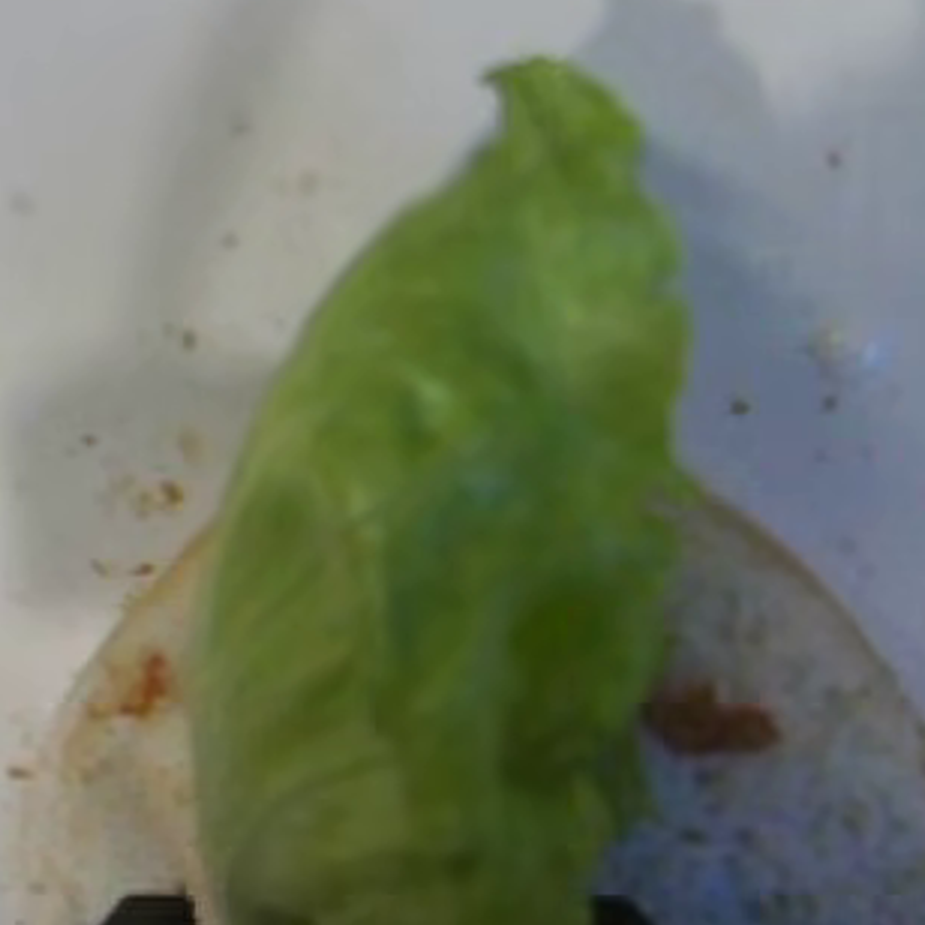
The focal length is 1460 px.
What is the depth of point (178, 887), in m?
0.139
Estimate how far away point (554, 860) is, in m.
0.106
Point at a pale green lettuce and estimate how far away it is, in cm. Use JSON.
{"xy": [430, 638], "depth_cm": 10.0}
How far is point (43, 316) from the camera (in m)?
0.135
